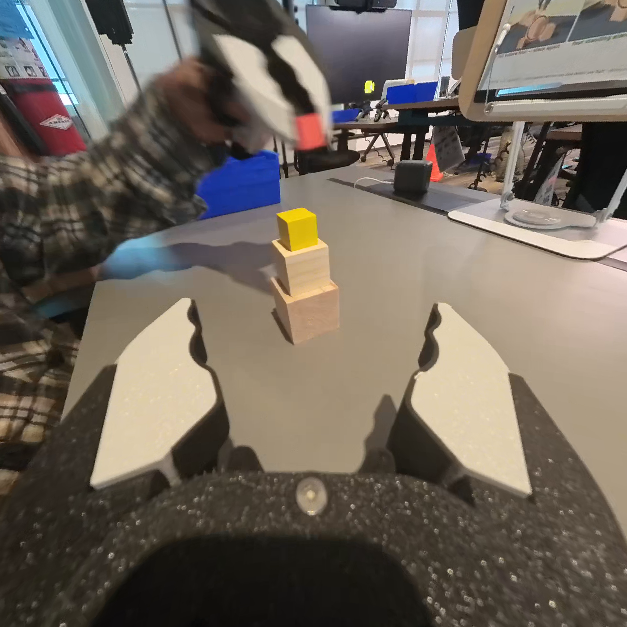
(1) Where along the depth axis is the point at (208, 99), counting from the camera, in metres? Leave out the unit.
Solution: 0.229
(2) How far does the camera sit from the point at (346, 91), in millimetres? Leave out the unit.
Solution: 3832
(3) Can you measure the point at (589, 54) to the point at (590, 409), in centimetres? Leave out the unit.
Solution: 39.7
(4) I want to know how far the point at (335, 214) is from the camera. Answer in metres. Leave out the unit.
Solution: 0.546
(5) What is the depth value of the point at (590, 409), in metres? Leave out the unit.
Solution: 0.183
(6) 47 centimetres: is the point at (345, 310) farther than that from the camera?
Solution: no
